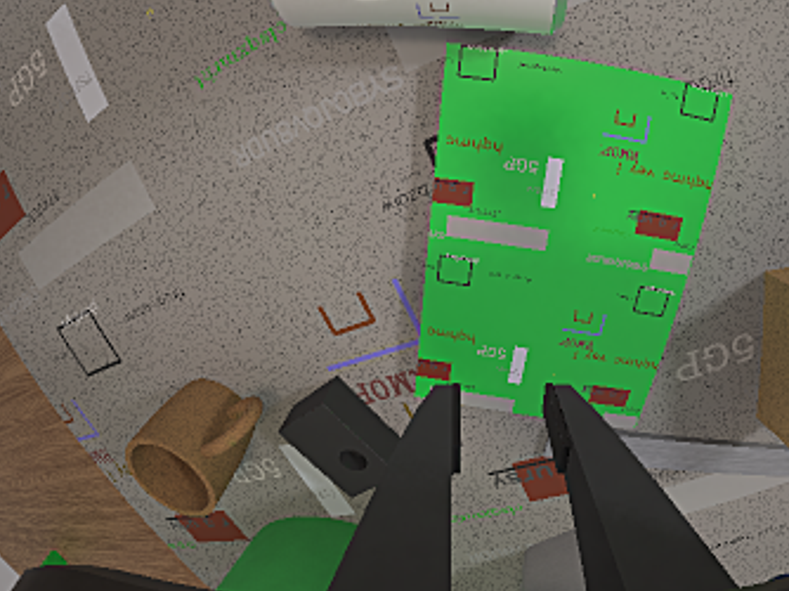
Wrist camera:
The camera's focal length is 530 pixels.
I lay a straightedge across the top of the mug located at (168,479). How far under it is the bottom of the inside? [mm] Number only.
67
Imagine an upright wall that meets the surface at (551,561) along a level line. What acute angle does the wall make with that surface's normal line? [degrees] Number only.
90
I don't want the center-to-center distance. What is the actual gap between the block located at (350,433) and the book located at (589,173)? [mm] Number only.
41
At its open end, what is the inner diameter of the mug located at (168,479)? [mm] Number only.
63
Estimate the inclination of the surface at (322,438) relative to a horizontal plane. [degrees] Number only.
0
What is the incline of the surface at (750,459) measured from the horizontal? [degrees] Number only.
2
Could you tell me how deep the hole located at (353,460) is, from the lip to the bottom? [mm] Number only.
15
